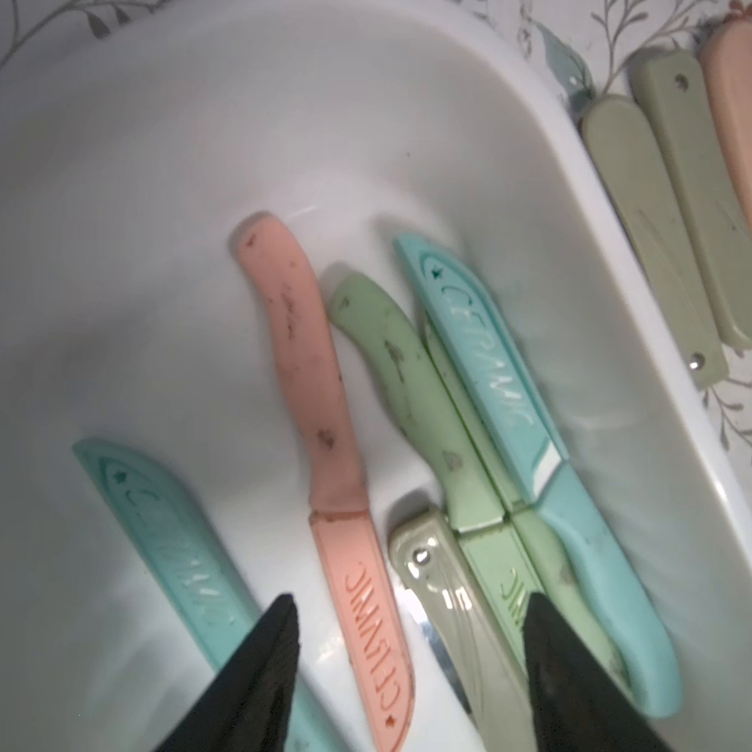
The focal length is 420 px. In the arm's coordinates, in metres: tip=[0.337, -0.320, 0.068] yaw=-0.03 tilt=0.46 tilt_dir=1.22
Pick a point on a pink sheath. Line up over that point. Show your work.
Pink sheath: at (371, 624)
Spot straight below the gripper: (388, 536)
Error right in the picture ≈ -0.005 m
Error up in the picture ≈ -0.026 m
Picture right, in the arm's axes = (cos(yaw), sin(yaw)) = (cos(-0.03), sin(-0.03)) = (1.000, -0.030)
Picture up, in the arm's axes = (-sin(yaw), cos(yaw)) = (0.030, 1.000)
Move = error right × picture right + error up × picture up = -0.005 × (1.000, -0.030) + (-0.026) × (0.030, 1.000) = (-0.006, -0.026) m
New position = tip + move = (0.337, -0.320) + (-0.006, -0.026) = (0.331, -0.346) m
Length of the move = √((-0.006)² + (-0.026)²) = 0.027 m
Already lined up (within 0.02 m)? 0.027 ≥ 0.02, so no
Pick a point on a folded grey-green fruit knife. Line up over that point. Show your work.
Folded grey-green fruit knife: at (452, 624)
Spot straight below the gripper: (388, 536)
Error right in the picture ≈ 0.022 m
Error up in the picture ≈ -0.028 m
Picture right, in the arm's axes = (cos(yaw), sin(yaw)) = (cos(-0.03), sin(-0.03)) = (1.000, -0.030)
Picture up, in the arm's axes = (-sin(yaw), cos(yaw)) = (0.030, 1.000)
Move = error right × picture right + error up × picture up = 0.022 × (1.000, -0.030) + (-0.028) × (0.030, 1.000) = (0.021, -0.029) m
New position = tip + move = (0.337, -0.320) + (0.021, -0.029) = (0.358, -0.349) m
Length of the move = √(0.021² + (-0.029)²) = 0.036 m
Already lined up (within 0.02 m)? 0.036 ≥ 0.02, so no
